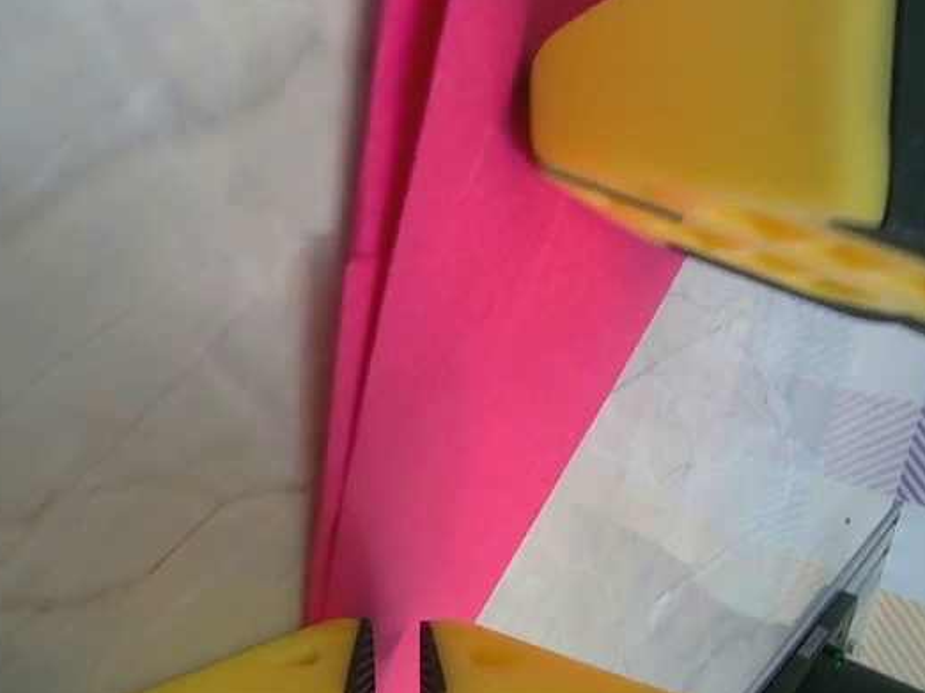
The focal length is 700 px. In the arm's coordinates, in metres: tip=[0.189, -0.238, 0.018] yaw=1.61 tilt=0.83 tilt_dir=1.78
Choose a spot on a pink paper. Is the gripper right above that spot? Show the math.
Pink paper: pixel (518, 309)
Spot straight below the gripper: (368, 639)
Gap right in the picture ≈ 0.030 m
Gap up in the picture ≈ 0.042 m
Picture right, in the arm's axes = (cos(yaw), sin(yaw)) = (cos(1.61), sin(1.61)) = (-0.039, 0.999)
Picture up, in the arm's axes = (-sin(yaw), cos(yaw)) = (-0.999, -0.039)
Move = gap right × picture right + gap up × picture up = 0.030 × (-0.039, 0.999) + 0.042 × (-0.999, -0.039) = (-0.043, 0.028) m
New position = tip + move = (0.189, -0.238) + (-0.043, 0.028) = (0.146, -0.210) m
Length of the move = √((-0.043)² + 0.028²) = 0.051 m
Lined up (within 0.02 m)? 0.051 ≥ 0.02, so no
